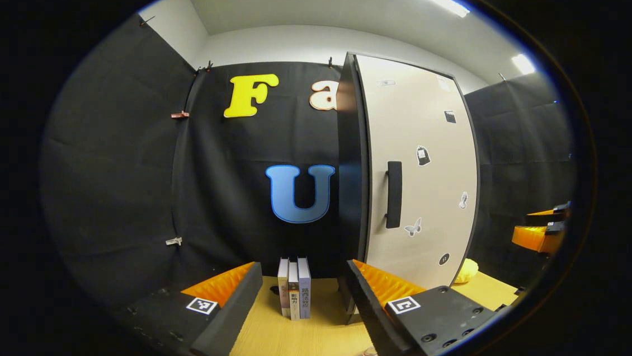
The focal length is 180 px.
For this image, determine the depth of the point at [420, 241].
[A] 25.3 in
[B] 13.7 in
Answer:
B
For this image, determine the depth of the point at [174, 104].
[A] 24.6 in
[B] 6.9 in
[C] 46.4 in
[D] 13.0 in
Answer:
A
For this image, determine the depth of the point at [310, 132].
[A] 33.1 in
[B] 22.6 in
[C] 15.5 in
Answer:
A
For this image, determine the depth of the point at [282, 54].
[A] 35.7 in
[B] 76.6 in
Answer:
A
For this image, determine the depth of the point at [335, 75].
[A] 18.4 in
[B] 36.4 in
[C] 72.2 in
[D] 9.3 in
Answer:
B
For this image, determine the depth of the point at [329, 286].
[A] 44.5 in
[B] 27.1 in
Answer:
B
